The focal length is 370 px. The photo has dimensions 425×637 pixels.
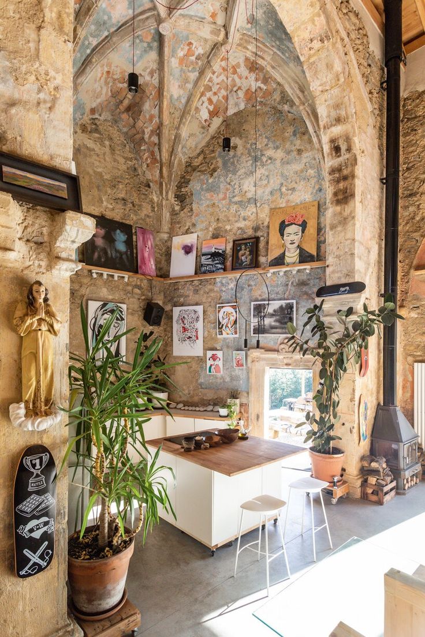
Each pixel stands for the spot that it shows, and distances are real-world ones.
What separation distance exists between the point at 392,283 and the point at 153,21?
509 centimetres

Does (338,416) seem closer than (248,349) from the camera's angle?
Yes

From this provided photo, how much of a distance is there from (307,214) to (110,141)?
375 centimetres

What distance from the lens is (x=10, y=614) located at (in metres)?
1.89

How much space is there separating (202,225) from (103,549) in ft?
18.4

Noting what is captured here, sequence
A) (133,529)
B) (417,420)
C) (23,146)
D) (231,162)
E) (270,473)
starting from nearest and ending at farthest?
1. (23,146)
2. (133,529)
3. (270,473)
4. (417,420)
5. (231,162)

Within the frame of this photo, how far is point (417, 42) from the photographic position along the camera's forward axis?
5875mm

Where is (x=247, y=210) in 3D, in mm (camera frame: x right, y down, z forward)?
(602, -1854, 6402)

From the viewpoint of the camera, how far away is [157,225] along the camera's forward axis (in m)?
7.27

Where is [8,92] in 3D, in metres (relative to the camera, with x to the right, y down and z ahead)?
(-1.09, -1.21, 1.98)

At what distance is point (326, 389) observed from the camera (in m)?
4.59

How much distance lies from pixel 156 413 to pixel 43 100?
5084 mm

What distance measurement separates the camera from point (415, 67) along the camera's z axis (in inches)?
232

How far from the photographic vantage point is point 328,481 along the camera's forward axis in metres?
4.64

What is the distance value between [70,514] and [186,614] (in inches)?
42.2

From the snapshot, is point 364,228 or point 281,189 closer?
point 364,228

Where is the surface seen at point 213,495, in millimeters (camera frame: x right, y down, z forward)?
(13, 1606, 3363)

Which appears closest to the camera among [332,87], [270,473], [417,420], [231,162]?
[270,473]

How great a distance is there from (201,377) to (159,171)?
397 centimetres

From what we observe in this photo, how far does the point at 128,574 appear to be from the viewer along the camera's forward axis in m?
3.09

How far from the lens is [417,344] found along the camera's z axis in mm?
5719

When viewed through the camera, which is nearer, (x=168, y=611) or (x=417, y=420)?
(x=168, y=611)

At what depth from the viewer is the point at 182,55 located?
5.96 m
